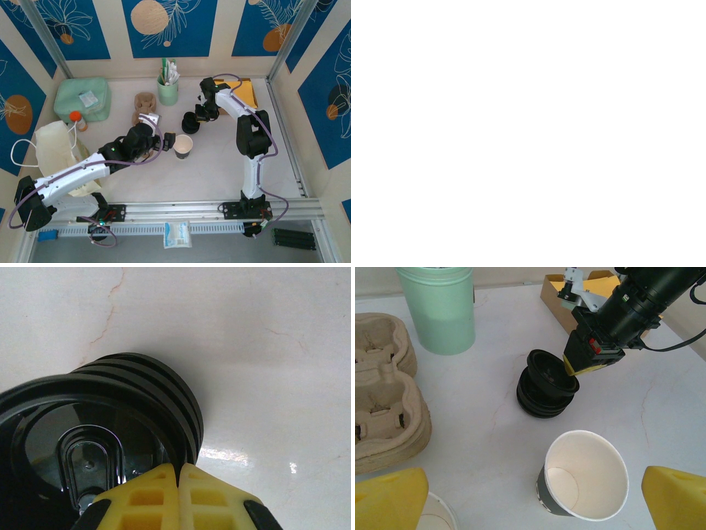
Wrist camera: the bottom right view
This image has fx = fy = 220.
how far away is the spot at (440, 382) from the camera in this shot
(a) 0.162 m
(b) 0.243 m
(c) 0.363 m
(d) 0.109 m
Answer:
(c)
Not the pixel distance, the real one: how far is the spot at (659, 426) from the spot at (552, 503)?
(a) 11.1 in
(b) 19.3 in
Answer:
(a)
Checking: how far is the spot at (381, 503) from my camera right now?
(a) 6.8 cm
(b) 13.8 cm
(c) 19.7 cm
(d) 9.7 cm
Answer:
(a)
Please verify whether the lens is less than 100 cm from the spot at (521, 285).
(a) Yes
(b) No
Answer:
(a)
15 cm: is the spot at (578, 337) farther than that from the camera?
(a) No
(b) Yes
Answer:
(b)
